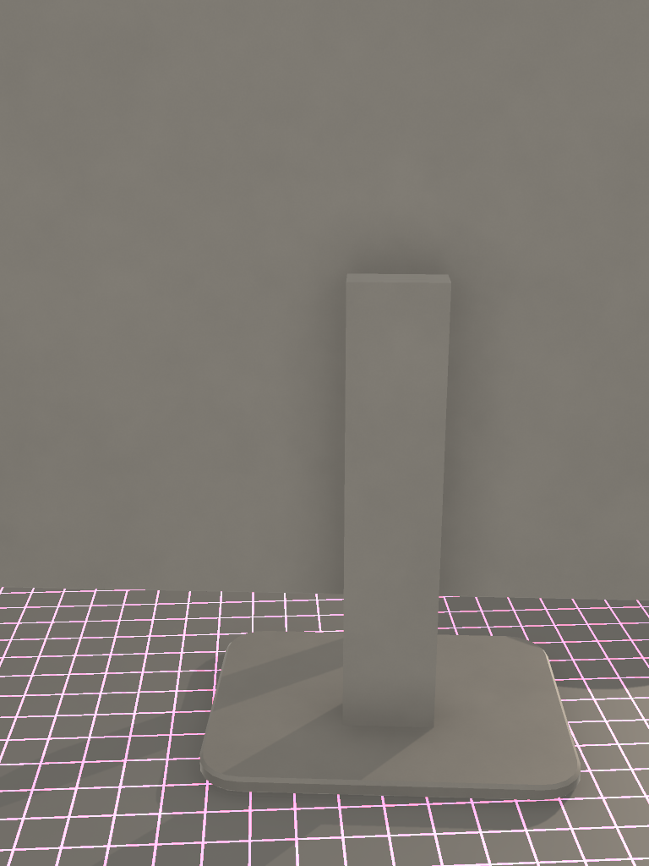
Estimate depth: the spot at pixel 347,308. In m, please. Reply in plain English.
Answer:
The camera is 0.567 meters from the spot at pixel 347,308.
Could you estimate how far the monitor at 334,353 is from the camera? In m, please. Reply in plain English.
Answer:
Roughly 0.602 meters from the viewpoint.
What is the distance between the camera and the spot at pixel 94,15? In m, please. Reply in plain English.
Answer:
Maybe 0.551 meters.
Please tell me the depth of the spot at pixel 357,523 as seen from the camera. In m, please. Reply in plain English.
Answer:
Estimated at 0.606 meters.
